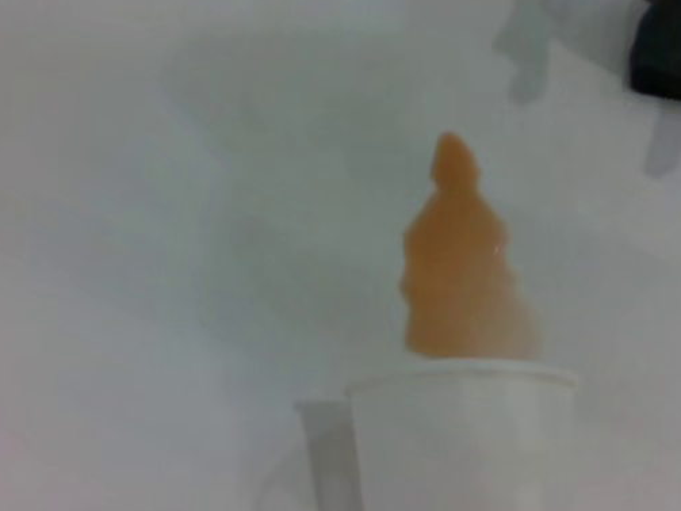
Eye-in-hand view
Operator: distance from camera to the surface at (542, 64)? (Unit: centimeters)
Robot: I'd say 38.7 cm.
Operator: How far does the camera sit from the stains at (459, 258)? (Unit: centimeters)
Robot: Close to 33.2 cm.
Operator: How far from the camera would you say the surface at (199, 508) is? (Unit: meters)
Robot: 0.274 m.
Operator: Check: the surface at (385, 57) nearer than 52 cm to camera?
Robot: yes
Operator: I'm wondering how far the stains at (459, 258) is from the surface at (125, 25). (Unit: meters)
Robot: roughly 0.180 m
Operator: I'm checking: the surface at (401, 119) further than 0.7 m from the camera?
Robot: no
